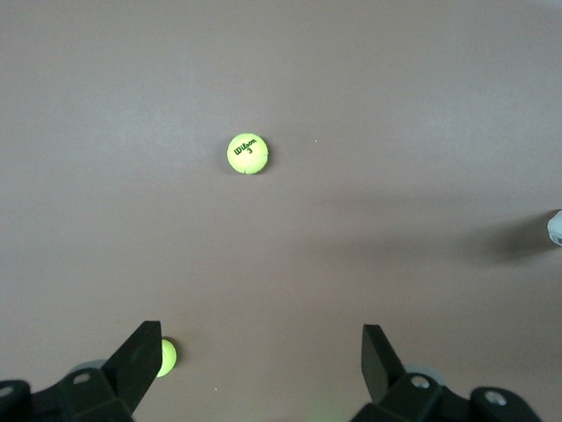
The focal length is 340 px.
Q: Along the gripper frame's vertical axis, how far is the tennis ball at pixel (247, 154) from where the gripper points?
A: The gripper should go 126 millimeters up.
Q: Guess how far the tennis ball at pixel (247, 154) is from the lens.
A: Depth: 556 millimeters.
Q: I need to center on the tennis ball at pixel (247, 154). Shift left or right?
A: I'd say left.
